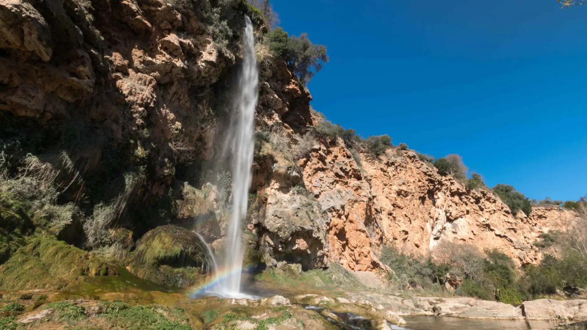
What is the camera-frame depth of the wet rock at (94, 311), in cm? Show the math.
Edge pixels: (85, 312), (102, 309)
Real span parallel to the image plane ≈ 29.5 cm
Span in the image = √((102 − 85)² + (312 − 309)²) = 17 px
Focal length ≈ 300 px
Depth = focal length × real span / span in the image = 300 × 29.5 / 17 = 520.6 cm
